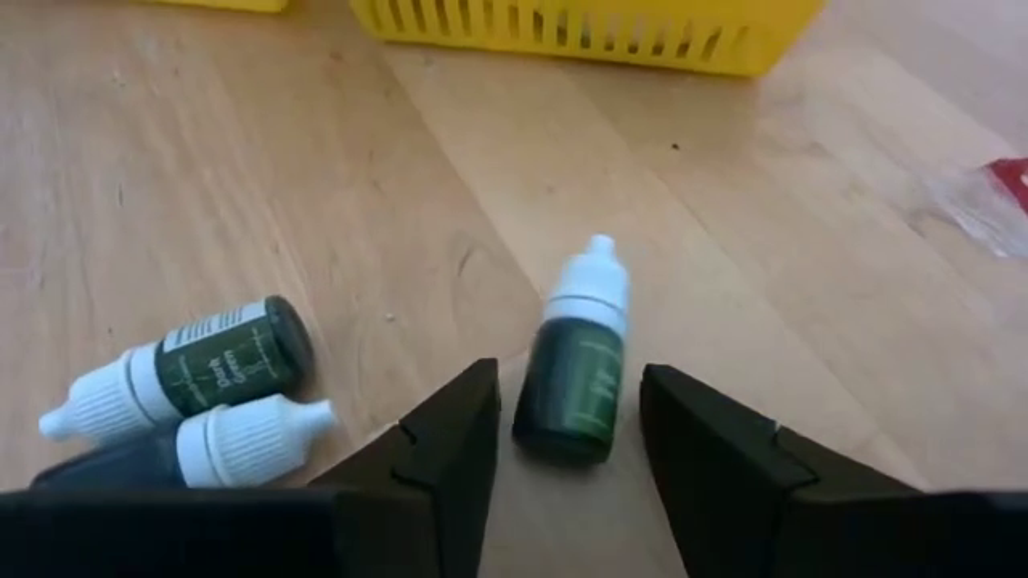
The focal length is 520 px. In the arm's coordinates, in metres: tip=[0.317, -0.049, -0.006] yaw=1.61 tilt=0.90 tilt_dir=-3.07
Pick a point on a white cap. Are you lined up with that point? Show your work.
White cap: pixel (244, 442)
Going straight down, the gripper lands at: (566, 380)
Gap right in the picture: about -0.058 m
Gap up in the picture: about -0.017 m
Picture right, in the arm's axes = (cos(yaw), sin(yaw)) = (cos(1.61), sin(1.61)) = (-0.039, 0.999)
Picture up, in the arm's axes = (-sin(yaw), cos(yaw)) = (-0.999, -0.039)
Move = gap right * picture right + gap up * picture up = -0.058 * (-0.039, 0.999) + (-0.017) * (-0.999, -0.039) = (0.019, -0.057) m
Target = tip + move = (0.317, -0.049) + (0.019, -0.057) = (0.336, -0.106) m
Distance to move = sqrt(0.019^2 + (-0.057)^2) = 0.060 m
Lined up (within 0.02 m)? 0.060 >= 0.02, so no
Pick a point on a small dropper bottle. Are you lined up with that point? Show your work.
Small dropper bottle: pixel (566, 416)
Going straight down, the gripper lands at: (566, 380)
Gap right in the picture: about -0.002 m
Gap up in the picture: about -0.013 m
Picture right, in the arm's axes = (cos(yaw), sin(yaw)) = (cos(1.61), sin(1.61)) = (-0.039, 0.999)
Picture up, in the arm's axes = (-sin(yaw), cos(yaw)) = (-0.999, -0.039)
Move = gap right * picture right + gap up * picture up = -0.002 * (-0.039, 0.999) + (-0.013) * (-0.999, -0.039) = (0.013, -0.001) m
Target = tip + move = (0.317, -0.049) + (0.013, -0.001) = (0.330, -0.050) m
Distance to move = sqrt(0.013^2 + (-0.001)^2) = 0.013 m
Lined up (within 0.02 m)? 0.013 < 0.02, so yes
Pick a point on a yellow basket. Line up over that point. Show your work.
Yellow basket: pixel (726, 37)
Going straight down, the gripper lands at: (566, 380)
Gap right in the picture: about 0.047 m
Gap up in the picture: about 0.091 m
Picture right, in the arm's axes = (cos(yaw), sin(yaw)) = (cos(1.61), sin(1.61)) = (-0.039, 0.999)
Picture up, in the arm's axes = (-sin(yaw), cos(yaw)) = (-0.999, -0.039)
Move = gap right * picture right + gap up * picture up = 0.047 * (-0.039, 0.999) + 0.091 * (-0.999, -0.039) = (-0.093, 0.043) m
Target = tip + move = (0.317, -0.049) + (-0.093, 0.043) = (0.224, -0.006) m
Distance to move = sqrt((-0.093)^2 + 0.043^2) = 0.102 m
Lined up before the move (within 0.02 m)? 0.102 >= 0.02, so no
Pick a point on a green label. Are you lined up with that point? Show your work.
Green label: pixel (222, 366)
Going straight down, the gripper lands at: (566, 380)
Gap right in the picture: about -0.065 m
Gap up in the picture: about -0.003 m
Picture right, in the arm's axes = (cos(yaw), sin(yaw)) = (cos(1.61), sin(1.61)) = (-0.039, 0.999)
Picture up, in the arm's axes = (-sin(yaw), cos(yaw)) = (-0.999, -0.039)
Move = gap right * picture right + gap up * picture up = -0.065 * (-0.039, 0.999) + (-0.003) * (-0.999, -0.039) = (0.006, -0.065) m
Target = tip + move = (0.317, -0.049) + (0.006, -0.065) = (0.323, -0.114) m
Distance to move = sqrt(0.006^2 + (-0.065)^2) = 0.065 m
Lined up (within 0.02 m)? 0.065 >= 0.02, so no
